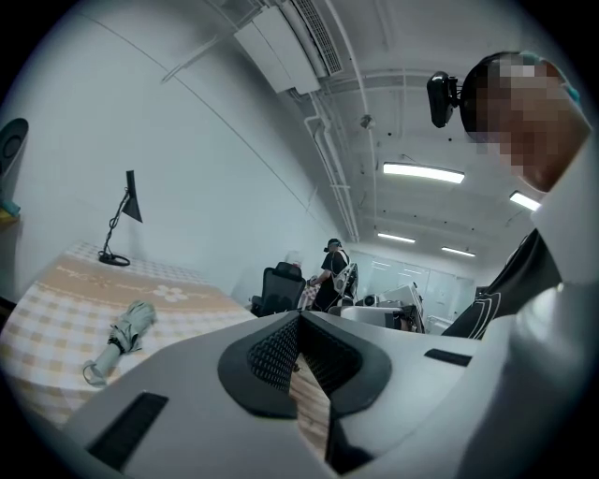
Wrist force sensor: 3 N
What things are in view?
A table with a checkered cloth, a desk lamp, a folded umbrella, an office chair, two people, ceiling lights, pipes and part of a gripper.
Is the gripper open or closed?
The gripper looks at least partly open, with a gap between its dark jaws.
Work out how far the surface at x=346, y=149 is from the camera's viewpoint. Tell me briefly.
It's 2.07 meters away.
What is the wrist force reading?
3 N
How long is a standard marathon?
About 42.2 kilometres
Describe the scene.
A fisheye view shows a white-walled room with a table on the left, covered by a checkered cloth and holding a black desk lamp and a folded umbrella. A person in dark clothes stands in the background near an office chair, and another person with a blurred face is close by on the right. Long lights and pipes run along the ceiling.
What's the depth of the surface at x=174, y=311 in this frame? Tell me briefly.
Roughly 0.44 meters.
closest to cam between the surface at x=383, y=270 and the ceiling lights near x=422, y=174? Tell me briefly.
Pretty sure it's the ceiling lights near x=422, y=174.
